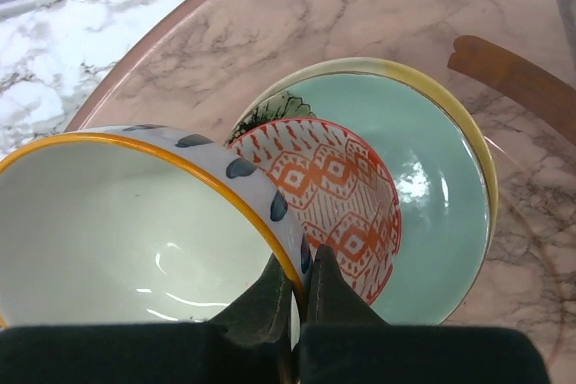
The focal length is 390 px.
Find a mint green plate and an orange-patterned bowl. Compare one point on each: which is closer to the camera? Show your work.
Mint green plate: at (427, 155), depth ≈ 26.9 cm
Orange-patterned bowl: at (334, 181), depth ≈ 23.1 cm
Comparison: 23.1 < 26.9
Answer: orange-patterned bowl
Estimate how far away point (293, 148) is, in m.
0.232
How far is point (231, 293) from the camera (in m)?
0.164
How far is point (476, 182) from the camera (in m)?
0.257
